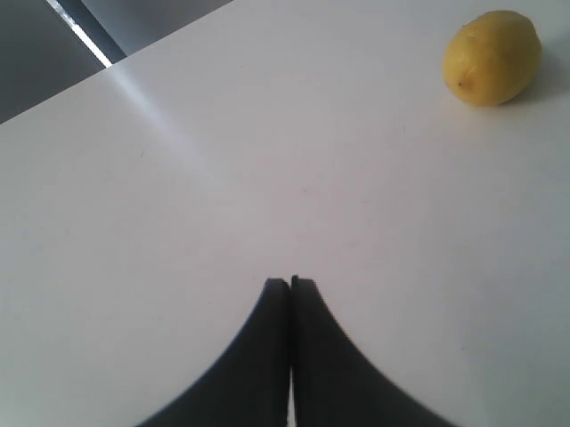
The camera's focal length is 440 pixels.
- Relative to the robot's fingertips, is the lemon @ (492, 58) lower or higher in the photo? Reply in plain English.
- The lemon @ (492, 58) is higher in the photo.
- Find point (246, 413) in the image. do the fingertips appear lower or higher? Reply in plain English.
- In the image, the fingertips appear higher than point (246, 413).
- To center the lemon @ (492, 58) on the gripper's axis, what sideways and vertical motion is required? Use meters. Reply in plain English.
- The in-plane displacement from the gripper axis to the lemon @ (492, 58) amounts to 0.124 m to the right and 0.055 m up.
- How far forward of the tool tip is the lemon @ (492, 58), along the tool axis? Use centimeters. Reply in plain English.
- Along the gripper's pointing direction, the lemon @ (492, 58) lies ahead of the fingertips by 17.8 cm.
